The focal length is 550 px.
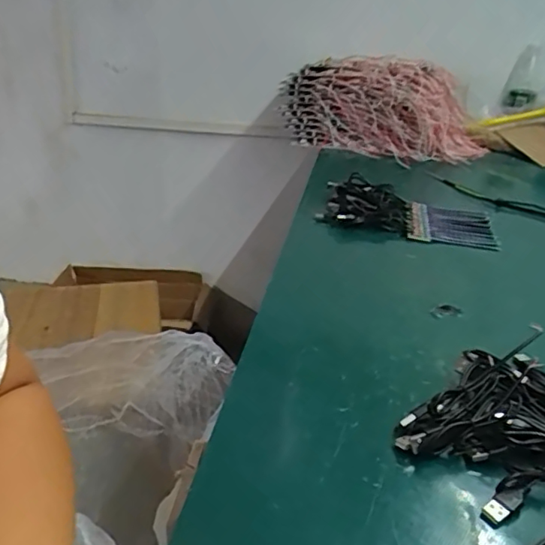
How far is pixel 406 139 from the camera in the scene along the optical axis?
1157mm

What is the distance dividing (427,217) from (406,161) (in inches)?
11.96

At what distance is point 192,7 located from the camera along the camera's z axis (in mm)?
1317

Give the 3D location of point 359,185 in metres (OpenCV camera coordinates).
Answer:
(0.140, -0.141, 0.893)

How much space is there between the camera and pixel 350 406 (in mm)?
443

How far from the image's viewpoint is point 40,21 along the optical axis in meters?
1.419

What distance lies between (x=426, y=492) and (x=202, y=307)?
134.3cm

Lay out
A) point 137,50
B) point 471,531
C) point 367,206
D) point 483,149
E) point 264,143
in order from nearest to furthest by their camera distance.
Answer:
point 471,531 < point 367,206 < point 483,149 < point 137,50 < point 264,143

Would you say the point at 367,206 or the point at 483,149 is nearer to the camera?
the point at 367,206

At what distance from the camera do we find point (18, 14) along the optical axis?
1407mm

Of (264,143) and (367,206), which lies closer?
(367,206)

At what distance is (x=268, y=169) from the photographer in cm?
165.6

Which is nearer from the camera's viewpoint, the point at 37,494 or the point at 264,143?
the point at 37,494

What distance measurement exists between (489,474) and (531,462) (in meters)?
0.030

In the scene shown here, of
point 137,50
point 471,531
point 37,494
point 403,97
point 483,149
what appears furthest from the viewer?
point 137,50

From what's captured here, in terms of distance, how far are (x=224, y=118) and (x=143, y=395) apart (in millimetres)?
901

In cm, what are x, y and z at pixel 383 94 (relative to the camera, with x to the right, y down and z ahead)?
(22.7, -36.1, 112.6)

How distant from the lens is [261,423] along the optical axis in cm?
41.7

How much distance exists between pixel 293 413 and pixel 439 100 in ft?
2.956

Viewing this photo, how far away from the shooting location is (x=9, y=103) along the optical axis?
4.888 feet

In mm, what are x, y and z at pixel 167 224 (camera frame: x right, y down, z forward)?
(-347, -161, 1836)

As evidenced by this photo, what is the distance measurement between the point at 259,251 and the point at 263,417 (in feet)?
4.166

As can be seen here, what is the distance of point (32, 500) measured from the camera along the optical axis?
258 millimetres
